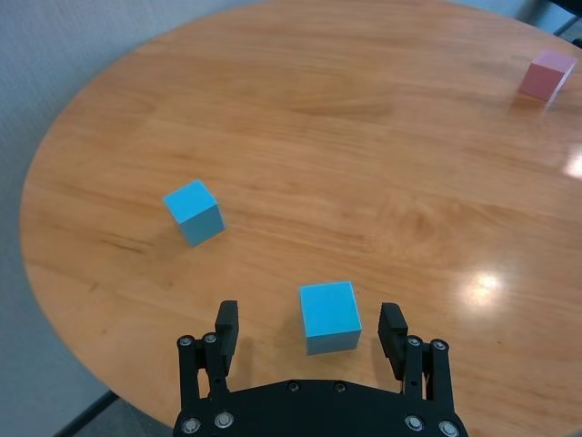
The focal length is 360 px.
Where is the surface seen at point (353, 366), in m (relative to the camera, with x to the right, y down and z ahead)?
(0.038, 0.083, 0.205)

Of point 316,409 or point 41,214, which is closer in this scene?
point 316,409

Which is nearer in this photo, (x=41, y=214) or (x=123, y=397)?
(x=123, y=397)

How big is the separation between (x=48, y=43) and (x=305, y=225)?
15.27 inches

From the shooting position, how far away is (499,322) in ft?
0.705

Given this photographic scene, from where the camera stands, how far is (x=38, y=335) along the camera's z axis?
0.639 meters

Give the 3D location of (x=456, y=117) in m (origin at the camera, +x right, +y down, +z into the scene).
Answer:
(0.162, -0.099, 0.338)

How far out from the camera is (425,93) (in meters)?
0.365

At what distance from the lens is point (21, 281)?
21.82 inches

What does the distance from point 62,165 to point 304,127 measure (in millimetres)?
232

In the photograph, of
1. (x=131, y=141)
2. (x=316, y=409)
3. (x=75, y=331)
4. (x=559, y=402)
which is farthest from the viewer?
(x=131, y=141)

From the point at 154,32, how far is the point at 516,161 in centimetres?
47.1

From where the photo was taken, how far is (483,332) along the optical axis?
212mm

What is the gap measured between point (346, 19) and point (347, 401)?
502mm

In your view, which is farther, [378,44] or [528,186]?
[378,44]

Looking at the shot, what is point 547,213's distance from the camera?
0.263 meters

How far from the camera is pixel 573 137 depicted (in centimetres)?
31.1

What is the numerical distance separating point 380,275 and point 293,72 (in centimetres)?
27.2

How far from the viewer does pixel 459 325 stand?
0.708 ft

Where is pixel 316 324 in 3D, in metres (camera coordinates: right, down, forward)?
(0.016, 0.054, 0.190)

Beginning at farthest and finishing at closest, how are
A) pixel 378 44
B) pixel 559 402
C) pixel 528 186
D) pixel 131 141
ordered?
pixel 378 44 > pixel 131 141 > pixel 528 186 > pixel 559 402

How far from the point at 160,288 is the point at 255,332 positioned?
0.248ft

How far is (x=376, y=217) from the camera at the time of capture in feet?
0.890
